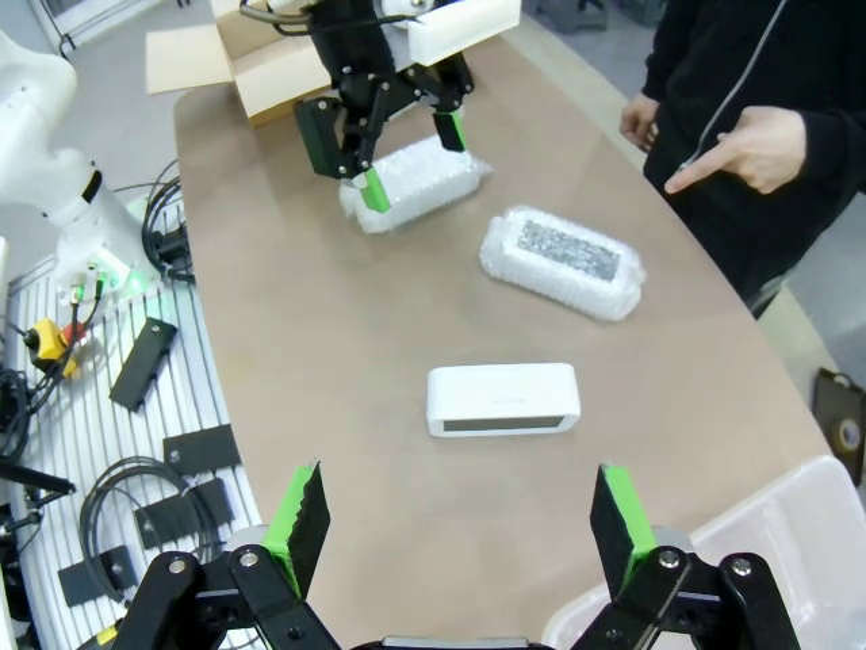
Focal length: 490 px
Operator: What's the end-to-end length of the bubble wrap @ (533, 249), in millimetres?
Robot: 176 millimetres
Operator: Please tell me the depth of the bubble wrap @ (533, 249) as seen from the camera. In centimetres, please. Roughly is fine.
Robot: 50 centimetres
